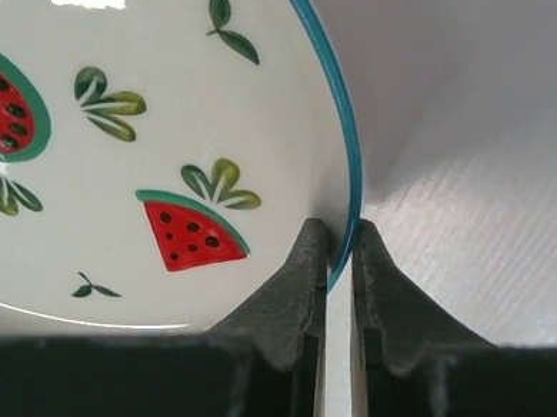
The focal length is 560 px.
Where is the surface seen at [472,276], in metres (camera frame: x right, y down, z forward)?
(0.056, 0.020, 0.159)

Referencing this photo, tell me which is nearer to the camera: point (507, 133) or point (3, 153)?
point (507, 133)

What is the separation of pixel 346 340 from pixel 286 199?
6.5cm

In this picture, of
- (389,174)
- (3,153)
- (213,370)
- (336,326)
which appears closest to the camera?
(213,370)

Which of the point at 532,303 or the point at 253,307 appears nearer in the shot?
the point at 253,307

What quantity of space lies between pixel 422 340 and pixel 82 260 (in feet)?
0.469

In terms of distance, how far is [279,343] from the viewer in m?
0.073

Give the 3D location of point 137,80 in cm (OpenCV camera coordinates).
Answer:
(-3.3, -3.1, 13.7)

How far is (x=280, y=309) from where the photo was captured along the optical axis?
0.290ft

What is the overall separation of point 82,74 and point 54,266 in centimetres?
8.1

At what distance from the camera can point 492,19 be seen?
4.34 inches

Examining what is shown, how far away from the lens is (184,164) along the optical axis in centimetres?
15.0

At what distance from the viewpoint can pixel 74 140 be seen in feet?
0.511

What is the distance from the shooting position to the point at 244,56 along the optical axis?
125 mm

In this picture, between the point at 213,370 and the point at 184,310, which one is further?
the point at 184,310

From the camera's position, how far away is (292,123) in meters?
0.133

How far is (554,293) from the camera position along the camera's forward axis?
15.3 centimetres

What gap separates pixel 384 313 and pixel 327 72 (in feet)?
0.191

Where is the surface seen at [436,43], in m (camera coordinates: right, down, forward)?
(0.035, -0.036, 0.118)

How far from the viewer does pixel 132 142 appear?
0.492 ft

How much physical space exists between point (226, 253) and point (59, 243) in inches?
2.26

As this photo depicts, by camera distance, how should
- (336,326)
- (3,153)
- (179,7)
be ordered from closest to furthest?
(336,326) → (179,7) → (3,153)

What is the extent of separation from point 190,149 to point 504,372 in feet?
0.401
